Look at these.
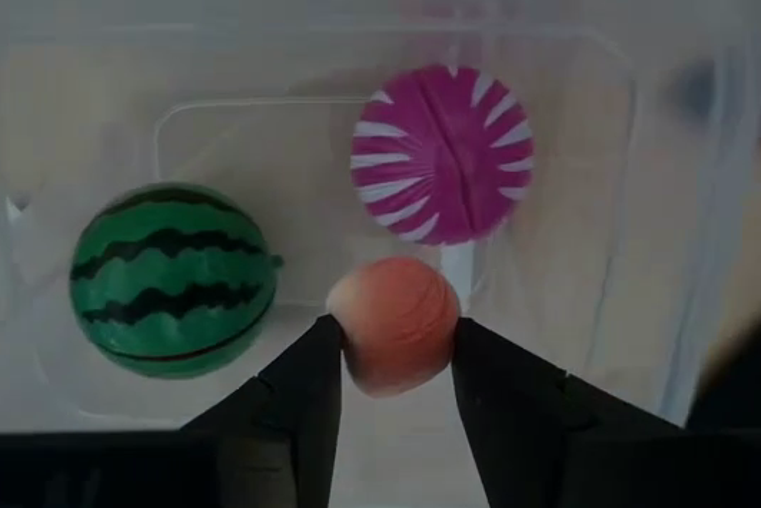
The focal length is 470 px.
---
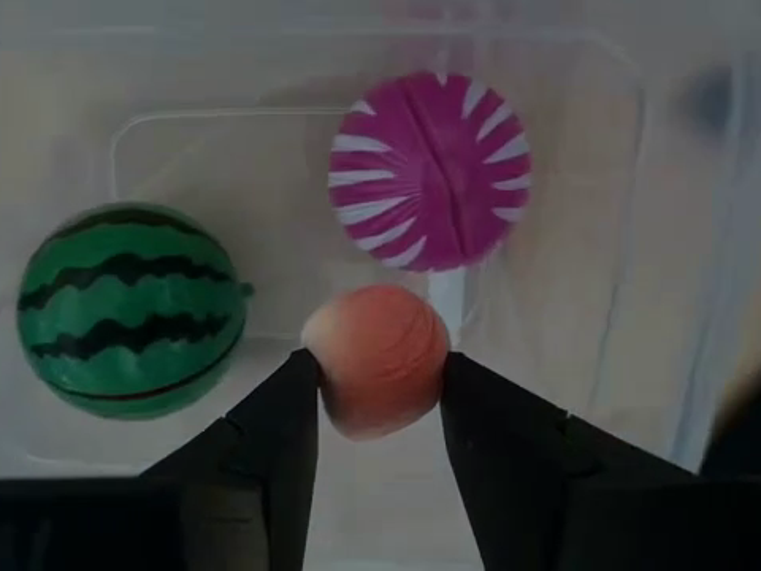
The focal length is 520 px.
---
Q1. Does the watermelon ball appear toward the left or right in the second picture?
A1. left

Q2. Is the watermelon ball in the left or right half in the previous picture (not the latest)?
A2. left

